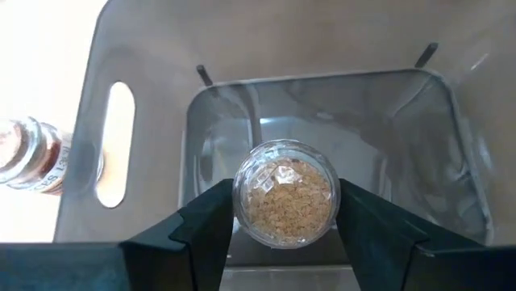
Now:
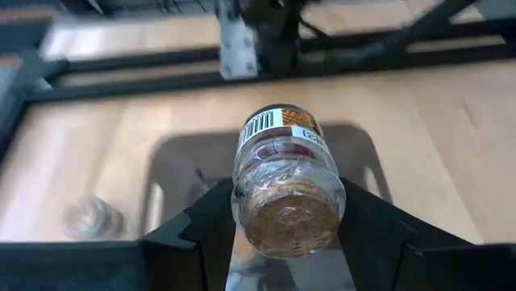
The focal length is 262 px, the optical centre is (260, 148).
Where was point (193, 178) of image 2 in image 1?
[196, 84]
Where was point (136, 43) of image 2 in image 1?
out of view
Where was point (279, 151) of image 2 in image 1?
moved
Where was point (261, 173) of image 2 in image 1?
moved
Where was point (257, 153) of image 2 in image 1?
moved
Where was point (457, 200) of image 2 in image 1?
out of view
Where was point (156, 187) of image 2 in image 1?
[115, 84]
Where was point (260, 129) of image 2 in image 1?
moved
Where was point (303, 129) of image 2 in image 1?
moved
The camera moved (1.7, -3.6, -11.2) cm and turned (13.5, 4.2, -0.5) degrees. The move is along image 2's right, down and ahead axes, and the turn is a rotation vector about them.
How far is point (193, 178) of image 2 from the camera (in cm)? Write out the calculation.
Match in image 1: (196, 84)
Lens distortion: small
With the camera's turn undone = (196, 84) rotated by (-13.5, -4.2, 0.5) degrees = (178, 146)
Shift in y = 146 - 178 = -32 px
Pixels from centre = 146 - 148 = -2 px
Depth = (focal length · move down - pixels from centre · move ahead) / shift = (262 · (-3.6) - (-2) · (-11.2)) / (-32) = (-943.2 - 22.4) / (-32) = -965.6 / (-32) = 30.2 cm
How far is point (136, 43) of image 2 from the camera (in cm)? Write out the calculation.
Match in image 1: out of view, so can't triangulate
Estimated depth ≈ 44.0 cm
